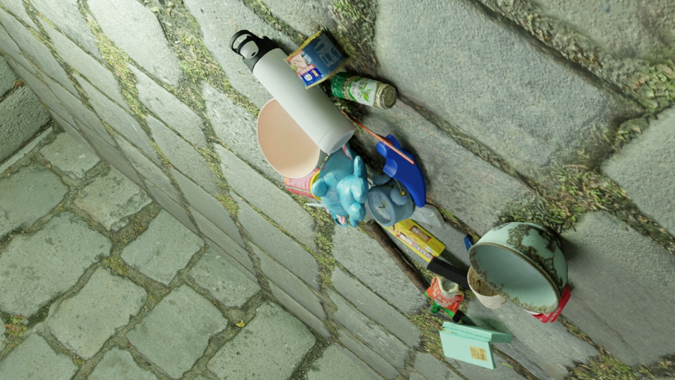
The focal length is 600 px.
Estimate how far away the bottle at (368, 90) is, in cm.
91.4
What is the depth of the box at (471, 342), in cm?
139.8
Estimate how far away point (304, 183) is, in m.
1.29
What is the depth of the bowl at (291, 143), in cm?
111.4
